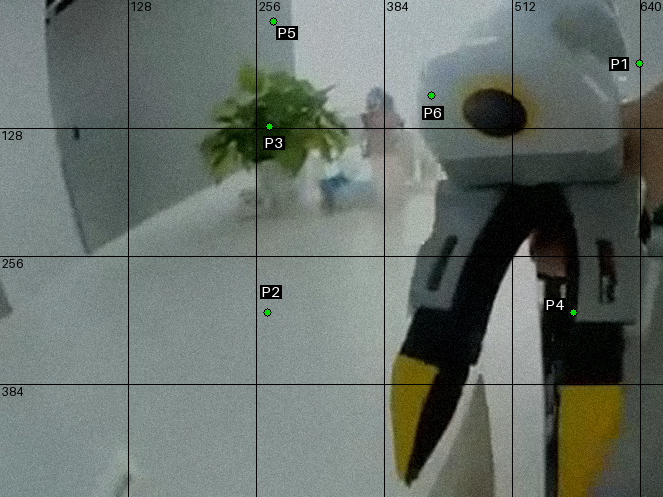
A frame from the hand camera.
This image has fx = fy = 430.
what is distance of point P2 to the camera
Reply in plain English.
Roughly 57.7cm.
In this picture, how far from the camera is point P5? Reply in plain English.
Somewhere near 226.9cm.
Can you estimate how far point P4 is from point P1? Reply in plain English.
Roughly 229.7cm.
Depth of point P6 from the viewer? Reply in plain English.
The camera is 14.2cm from point P6.
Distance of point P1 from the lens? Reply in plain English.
Somewhere near 163.0cm.
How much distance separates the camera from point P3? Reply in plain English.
That's 99.6cm.
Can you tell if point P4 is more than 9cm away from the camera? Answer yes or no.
Yes
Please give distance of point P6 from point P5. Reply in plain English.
I get 252.3cm.
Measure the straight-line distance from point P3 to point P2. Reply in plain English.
56.7cm
